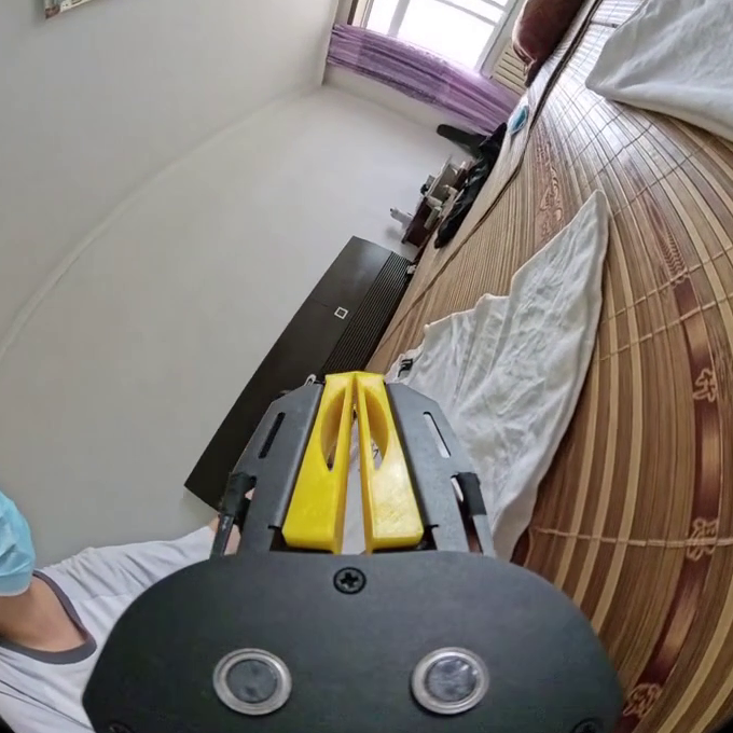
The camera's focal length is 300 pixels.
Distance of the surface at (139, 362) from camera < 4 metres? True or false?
true
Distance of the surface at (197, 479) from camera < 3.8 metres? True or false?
true
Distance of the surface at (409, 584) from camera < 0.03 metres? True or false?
false
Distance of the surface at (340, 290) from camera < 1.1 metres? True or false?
false
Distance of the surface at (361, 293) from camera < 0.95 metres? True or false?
false
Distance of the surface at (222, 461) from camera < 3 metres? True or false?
true
